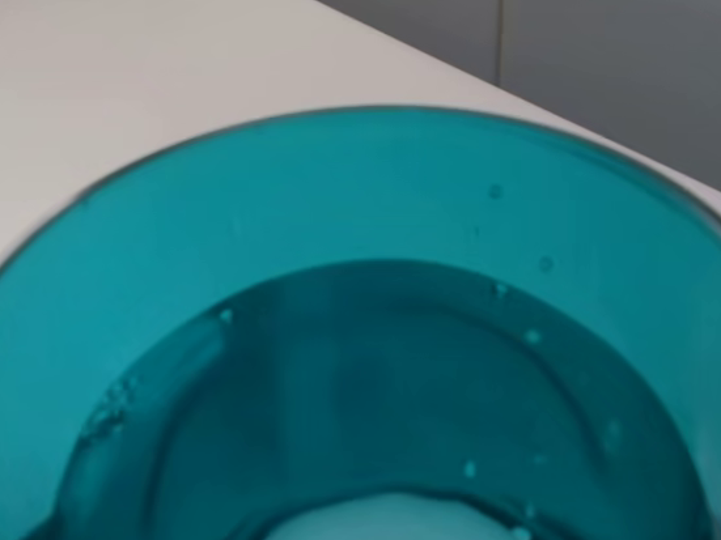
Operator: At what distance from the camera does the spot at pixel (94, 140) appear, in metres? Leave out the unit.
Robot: 0.393
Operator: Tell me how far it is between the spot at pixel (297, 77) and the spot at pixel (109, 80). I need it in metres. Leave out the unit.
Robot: 0.105
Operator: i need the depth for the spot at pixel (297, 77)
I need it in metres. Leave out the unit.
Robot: 0.413
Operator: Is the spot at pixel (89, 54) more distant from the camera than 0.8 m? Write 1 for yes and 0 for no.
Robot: 0
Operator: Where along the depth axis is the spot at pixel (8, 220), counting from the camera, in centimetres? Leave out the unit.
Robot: 35.6
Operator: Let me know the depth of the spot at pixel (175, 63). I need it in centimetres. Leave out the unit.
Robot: 43.6
